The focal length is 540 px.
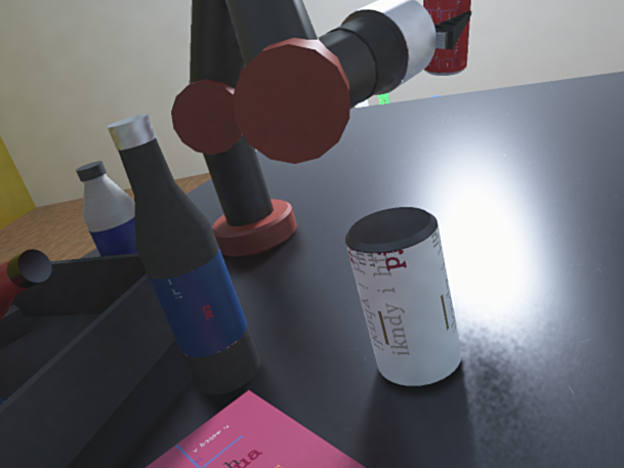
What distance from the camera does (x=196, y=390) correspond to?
1.544 ft

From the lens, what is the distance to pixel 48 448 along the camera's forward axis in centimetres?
41.1

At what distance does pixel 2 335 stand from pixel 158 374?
0.253 meters

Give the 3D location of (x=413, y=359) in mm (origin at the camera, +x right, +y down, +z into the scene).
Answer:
(73, 91, 388)

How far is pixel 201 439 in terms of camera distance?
39.2 cm

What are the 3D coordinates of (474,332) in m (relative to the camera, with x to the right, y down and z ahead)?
(0.134, 0.081, 0.444)

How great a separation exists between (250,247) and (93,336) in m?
0.265

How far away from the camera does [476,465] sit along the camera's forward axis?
328 mm

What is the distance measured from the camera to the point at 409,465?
0.341m

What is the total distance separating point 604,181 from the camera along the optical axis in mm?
632

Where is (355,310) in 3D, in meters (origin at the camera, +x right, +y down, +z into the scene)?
(0.041, 0.074, 0.520)

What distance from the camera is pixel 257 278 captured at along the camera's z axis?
2.096ft

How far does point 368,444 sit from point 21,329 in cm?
48.0

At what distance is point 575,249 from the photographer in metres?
0.517

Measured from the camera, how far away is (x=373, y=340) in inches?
15.96
